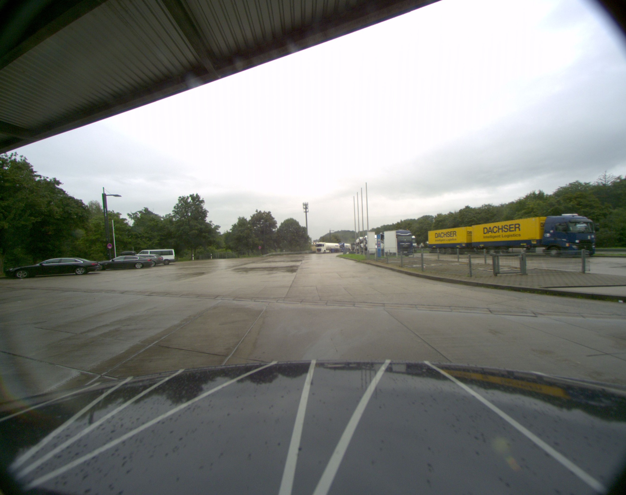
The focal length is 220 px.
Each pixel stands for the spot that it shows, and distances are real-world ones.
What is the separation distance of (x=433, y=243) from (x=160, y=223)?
49168 millimetres

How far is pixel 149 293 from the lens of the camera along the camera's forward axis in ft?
29.9

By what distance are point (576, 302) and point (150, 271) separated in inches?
1002

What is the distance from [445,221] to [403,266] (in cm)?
5079

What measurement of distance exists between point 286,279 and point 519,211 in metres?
48.3

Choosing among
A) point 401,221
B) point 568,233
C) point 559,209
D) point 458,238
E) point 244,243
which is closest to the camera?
point 568,233

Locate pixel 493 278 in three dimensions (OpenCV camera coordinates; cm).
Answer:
(739, 116, 908)

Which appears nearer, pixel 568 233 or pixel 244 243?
pixel 568 233

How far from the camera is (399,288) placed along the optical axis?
28.1 feet

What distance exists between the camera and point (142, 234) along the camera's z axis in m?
38.6

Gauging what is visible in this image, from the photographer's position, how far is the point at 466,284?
26.7ft

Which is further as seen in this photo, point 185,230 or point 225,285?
point 185,230

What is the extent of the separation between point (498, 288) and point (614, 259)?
20433mm

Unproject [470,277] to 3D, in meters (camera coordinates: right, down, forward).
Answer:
(6.46, 1.15, 9.12)

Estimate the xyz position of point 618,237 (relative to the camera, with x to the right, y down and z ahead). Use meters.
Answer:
(42.74, -1.74, 30.90)

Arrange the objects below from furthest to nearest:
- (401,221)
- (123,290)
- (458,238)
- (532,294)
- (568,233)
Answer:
(401,221), (458,238), (568,233), (123,290), (532,294)

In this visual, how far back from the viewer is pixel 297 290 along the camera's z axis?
8653mm

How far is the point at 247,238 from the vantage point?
5569 cm

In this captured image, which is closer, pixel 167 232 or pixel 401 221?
pixel 167 232

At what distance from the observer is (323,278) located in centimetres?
1188

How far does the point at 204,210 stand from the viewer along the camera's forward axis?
43.9 m

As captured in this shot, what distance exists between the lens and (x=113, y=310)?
6.57 metres

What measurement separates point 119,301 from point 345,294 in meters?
8.03
